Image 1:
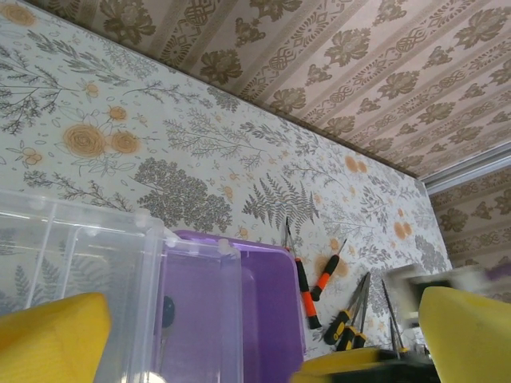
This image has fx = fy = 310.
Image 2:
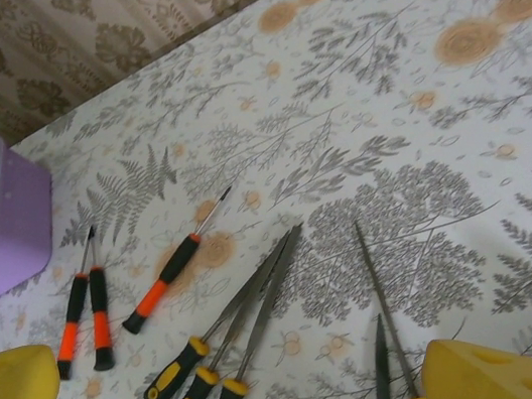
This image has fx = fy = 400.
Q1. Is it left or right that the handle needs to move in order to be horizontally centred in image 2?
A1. right

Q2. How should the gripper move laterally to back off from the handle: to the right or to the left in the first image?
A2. left

